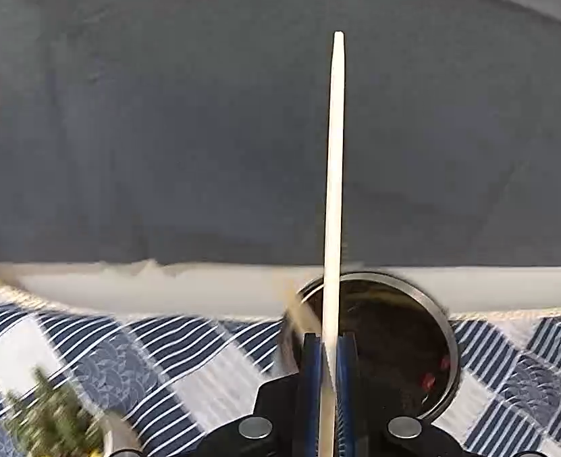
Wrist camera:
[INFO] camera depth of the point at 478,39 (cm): 24.9
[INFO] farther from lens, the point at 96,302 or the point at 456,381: point at 96,302
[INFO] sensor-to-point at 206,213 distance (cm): 37.4
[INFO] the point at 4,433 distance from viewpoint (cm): 28.3
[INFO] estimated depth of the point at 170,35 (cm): 25.0
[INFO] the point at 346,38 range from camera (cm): 25.4
